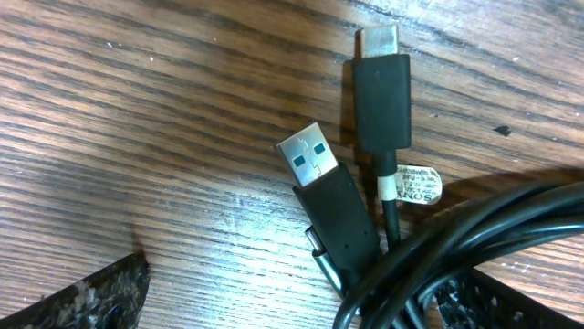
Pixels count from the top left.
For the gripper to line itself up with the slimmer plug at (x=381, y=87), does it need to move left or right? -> right
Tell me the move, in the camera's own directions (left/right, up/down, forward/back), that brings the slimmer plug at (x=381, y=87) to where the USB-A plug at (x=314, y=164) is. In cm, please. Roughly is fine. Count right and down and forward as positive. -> [-2, 2, 1]
